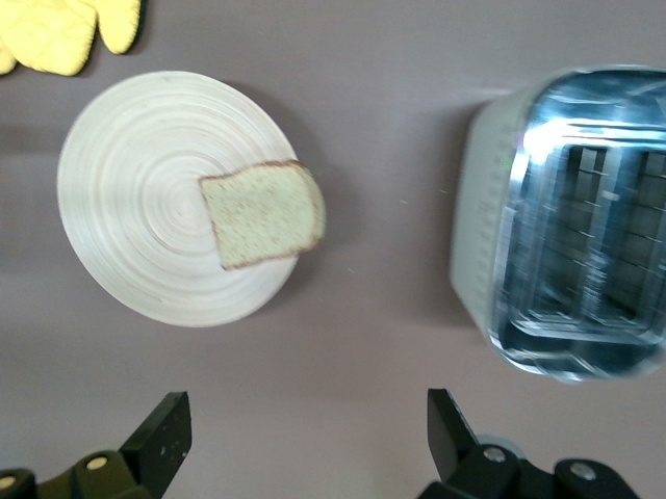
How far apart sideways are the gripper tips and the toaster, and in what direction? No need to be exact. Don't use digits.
Two hundred nine millimetres to the right.

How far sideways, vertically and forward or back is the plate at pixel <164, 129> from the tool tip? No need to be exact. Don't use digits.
One hundred eighty-seven millimetres to the left / one hundred sixty-six millimetres up / three hundred thirty-one millimetres forward.

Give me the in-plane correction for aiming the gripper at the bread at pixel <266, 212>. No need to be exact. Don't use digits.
Sixty-three millimetres to the left / sixty-nine millimetres up.

